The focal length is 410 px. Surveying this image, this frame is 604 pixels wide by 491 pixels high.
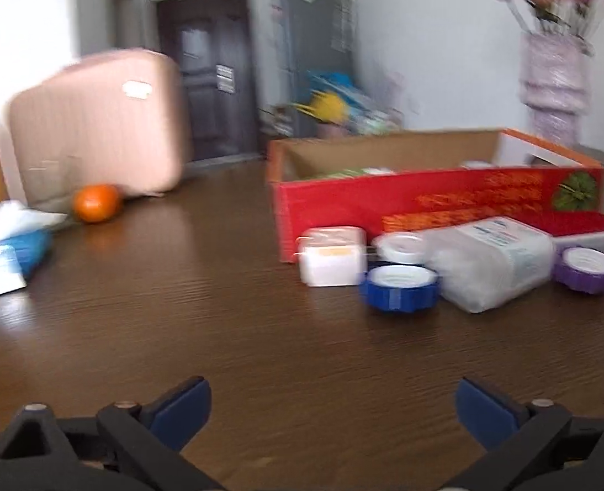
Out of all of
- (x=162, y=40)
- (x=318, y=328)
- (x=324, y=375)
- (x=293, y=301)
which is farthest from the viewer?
(x=162, y=40)

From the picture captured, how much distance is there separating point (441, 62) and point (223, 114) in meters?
3.549

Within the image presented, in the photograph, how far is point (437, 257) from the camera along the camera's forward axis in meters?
0.271

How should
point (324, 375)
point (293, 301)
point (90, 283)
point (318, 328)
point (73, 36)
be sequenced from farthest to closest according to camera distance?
point (73, 36)
point (90, 283)
point (293, 301)
point (318, 328)
point (324, 375)

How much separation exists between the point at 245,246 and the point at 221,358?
169 mm

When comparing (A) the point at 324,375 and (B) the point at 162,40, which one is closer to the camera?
(A) the point at 324,375

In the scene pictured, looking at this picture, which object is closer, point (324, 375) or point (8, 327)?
point (324, 375)

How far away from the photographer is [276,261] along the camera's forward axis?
359mm

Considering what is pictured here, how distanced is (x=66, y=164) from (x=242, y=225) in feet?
1.126

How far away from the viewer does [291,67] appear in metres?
2.955

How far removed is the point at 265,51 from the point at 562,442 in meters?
4.939

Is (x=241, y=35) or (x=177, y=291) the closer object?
(x=177, y=291)

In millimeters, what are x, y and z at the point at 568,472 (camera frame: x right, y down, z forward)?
(48, 40, 54)

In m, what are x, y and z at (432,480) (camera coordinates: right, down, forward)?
(0.054, 0.098, 0.147)

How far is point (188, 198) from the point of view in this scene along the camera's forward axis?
58.9cm

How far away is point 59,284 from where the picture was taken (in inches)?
14.81

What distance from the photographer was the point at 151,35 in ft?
13.709

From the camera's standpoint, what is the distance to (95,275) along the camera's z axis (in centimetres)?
38.0

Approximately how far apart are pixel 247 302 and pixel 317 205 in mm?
95

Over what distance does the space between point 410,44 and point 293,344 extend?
2.019m

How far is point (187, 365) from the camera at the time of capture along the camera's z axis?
0.241 metres

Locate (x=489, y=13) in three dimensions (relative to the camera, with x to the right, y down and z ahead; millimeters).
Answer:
(606, -796, 1122)

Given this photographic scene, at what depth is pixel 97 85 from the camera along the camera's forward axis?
54.1 cm
